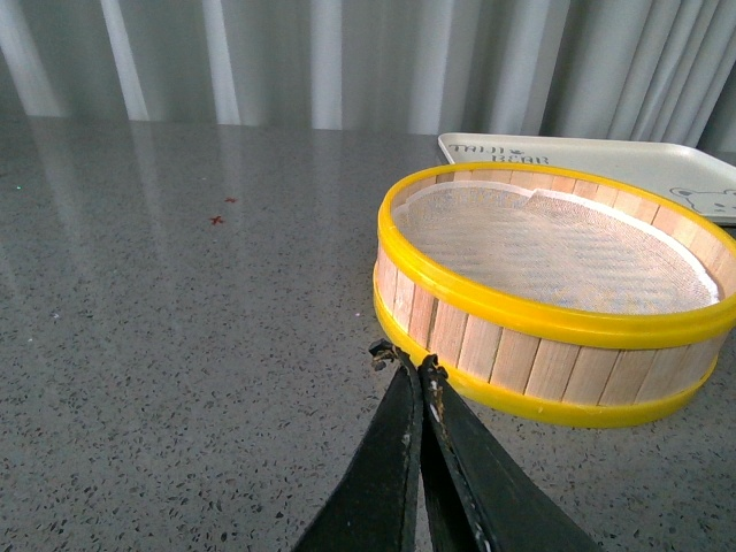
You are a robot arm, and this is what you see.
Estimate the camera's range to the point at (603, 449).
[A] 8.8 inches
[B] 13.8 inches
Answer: [A] 8.8 inches
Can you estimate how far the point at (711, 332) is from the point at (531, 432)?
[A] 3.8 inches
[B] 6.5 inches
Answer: [A] 3.8 inches
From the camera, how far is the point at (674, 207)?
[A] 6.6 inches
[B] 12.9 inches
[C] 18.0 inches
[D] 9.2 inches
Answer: [B] 12.9 inches
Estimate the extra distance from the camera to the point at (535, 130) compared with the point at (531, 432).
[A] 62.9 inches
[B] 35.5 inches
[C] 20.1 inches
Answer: [C] 20.1 inches
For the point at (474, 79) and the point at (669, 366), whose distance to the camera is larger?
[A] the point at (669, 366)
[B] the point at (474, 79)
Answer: [B] the point at (474, 79)
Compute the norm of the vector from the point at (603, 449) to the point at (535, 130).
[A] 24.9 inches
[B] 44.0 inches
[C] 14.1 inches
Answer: [A] 24.9 inches
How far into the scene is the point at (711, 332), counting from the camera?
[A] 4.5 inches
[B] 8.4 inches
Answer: [B] 8.4 inches
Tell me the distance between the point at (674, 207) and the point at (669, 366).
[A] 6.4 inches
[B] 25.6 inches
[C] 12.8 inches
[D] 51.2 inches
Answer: [A] 6.4 inches
